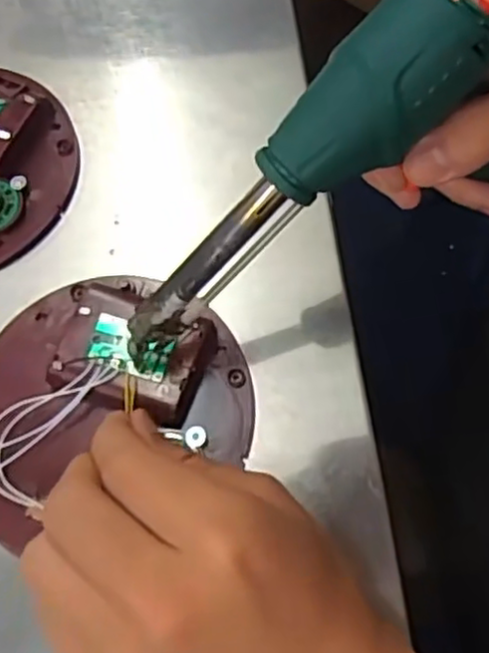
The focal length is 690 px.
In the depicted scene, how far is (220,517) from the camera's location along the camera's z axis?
22.9 centimetres

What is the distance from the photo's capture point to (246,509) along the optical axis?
23.4 centimetres

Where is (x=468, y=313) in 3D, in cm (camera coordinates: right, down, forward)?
(14.8, -1.0, 45.1)

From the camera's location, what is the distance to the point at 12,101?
1.144 feet

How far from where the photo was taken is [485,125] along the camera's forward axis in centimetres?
22.9

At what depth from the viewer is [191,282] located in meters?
0.26

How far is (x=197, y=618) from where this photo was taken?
22.3 cm

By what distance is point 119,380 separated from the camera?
307 mm

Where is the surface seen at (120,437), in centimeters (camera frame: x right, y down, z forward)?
(-4.3, 3.6, 26.1)

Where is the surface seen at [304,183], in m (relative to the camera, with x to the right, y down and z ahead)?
(0.021, -0.050, 0.233)

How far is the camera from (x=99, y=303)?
316 millimetres

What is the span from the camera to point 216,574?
223mm
